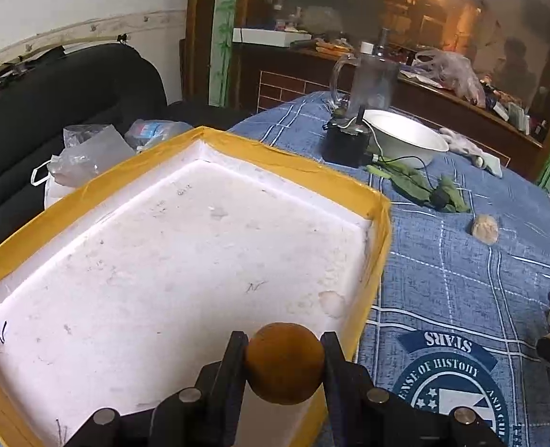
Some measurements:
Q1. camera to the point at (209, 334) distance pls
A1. around 7.0 inches

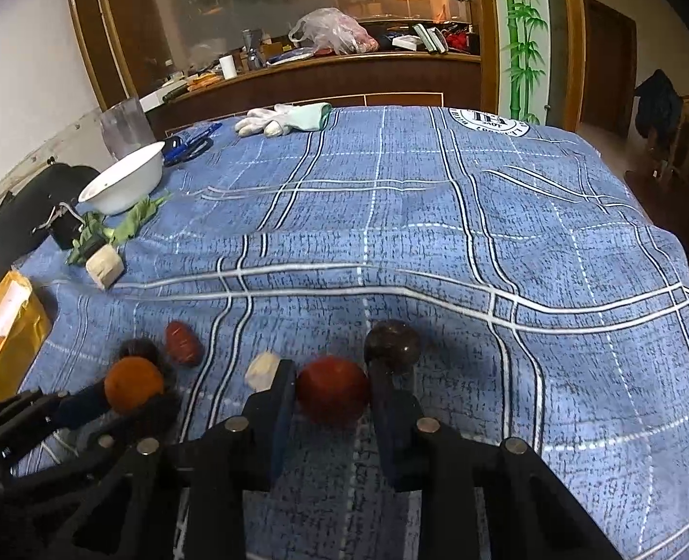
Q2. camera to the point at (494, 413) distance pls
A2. around 4.3 inches

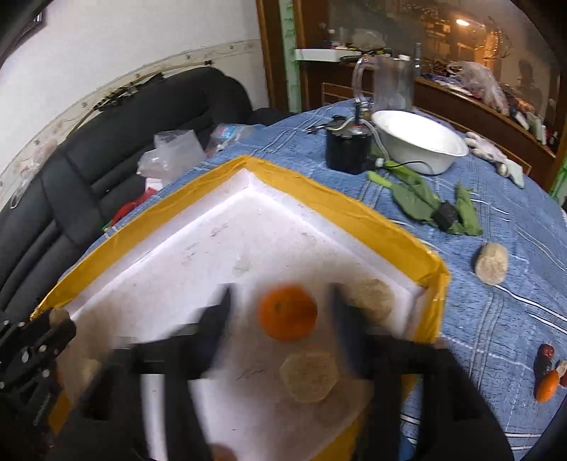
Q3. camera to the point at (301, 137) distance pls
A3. around 12.6 inches

